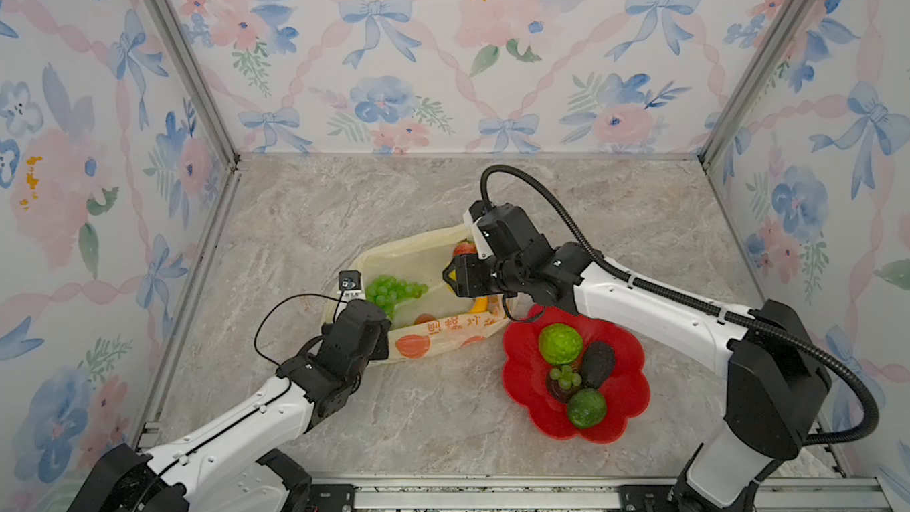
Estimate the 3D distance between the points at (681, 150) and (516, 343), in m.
0.710
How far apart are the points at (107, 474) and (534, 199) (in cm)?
91.9
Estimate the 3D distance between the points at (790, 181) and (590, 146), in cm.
42.6
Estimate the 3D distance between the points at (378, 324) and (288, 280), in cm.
41.2
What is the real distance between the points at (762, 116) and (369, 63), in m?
0.851
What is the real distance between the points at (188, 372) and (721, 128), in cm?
124.8
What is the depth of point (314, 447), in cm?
81.6
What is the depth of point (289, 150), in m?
1.257
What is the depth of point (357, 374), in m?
0.681
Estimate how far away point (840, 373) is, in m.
0.421
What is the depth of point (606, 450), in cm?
81.5
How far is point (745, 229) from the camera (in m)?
1.123
